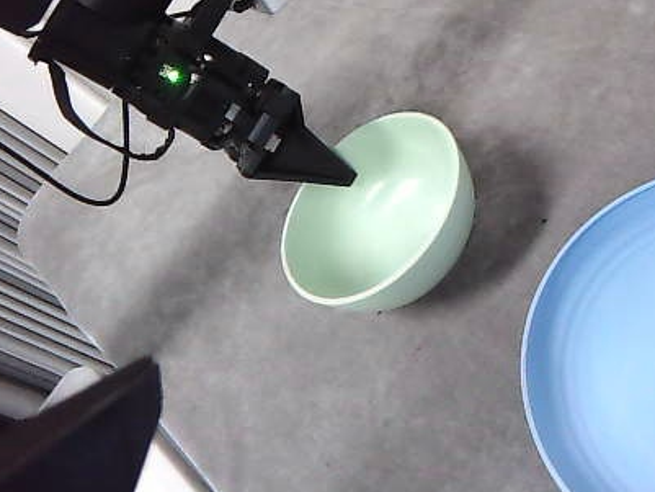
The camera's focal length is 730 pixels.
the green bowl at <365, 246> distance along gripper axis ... 0.34 meters
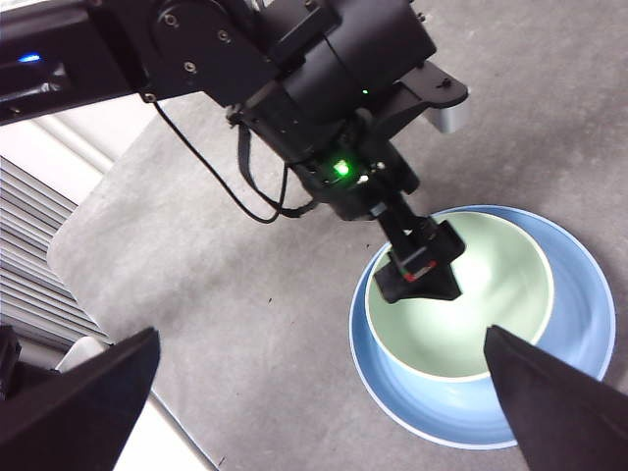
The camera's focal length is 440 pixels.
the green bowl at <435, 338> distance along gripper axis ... 0.22 meters
